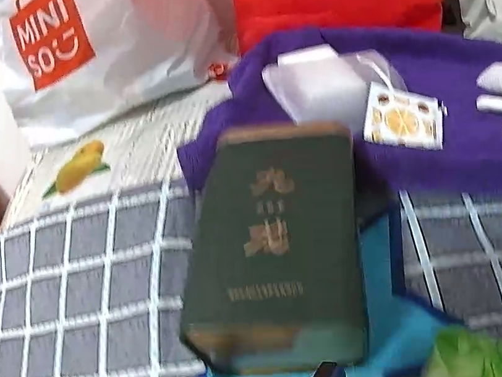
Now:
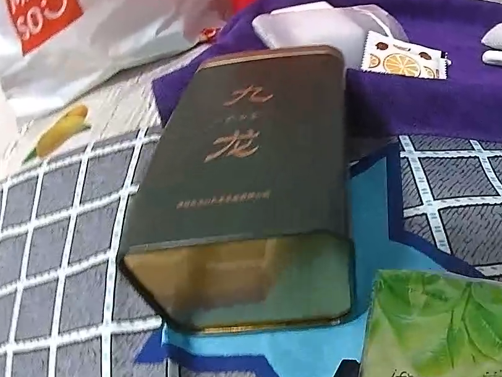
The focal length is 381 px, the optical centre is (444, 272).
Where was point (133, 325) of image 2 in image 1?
[179, 368]
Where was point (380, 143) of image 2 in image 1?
[382, 202]
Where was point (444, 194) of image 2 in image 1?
[438, 252]
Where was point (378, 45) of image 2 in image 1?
[380, 99]
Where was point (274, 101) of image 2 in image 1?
[296, 191]
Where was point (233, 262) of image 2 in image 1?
[277, 337]
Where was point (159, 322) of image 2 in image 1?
[202, 367]
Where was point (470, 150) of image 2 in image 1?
[461, 206]
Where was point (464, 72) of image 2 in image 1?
[459, 122]
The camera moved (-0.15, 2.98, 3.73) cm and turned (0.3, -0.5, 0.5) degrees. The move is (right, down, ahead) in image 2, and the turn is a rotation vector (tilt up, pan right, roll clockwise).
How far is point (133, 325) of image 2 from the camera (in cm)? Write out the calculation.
In image 1: (179, 368)
Lens distortion: too large to triangulate
Depth ~ 12.4 cm
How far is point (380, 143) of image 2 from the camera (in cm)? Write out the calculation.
In image 1: (382, 202)
Lens distortion: too large to triangulate
Depth ~ 20.7 cm
